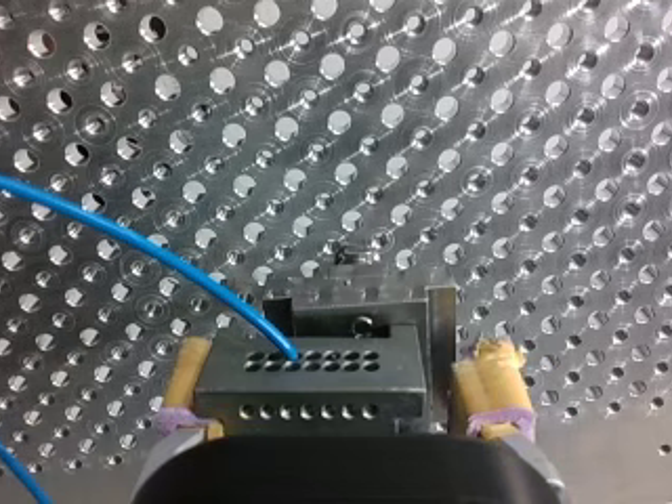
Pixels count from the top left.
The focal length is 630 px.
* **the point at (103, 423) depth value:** 31.4 centimeters
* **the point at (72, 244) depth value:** 27.3 centimeters
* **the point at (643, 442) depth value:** 32.3 centimeters
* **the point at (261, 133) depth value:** 25.3 centimeters
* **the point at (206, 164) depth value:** 25.9 centimeters
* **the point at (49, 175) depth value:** 25.9 centimeters
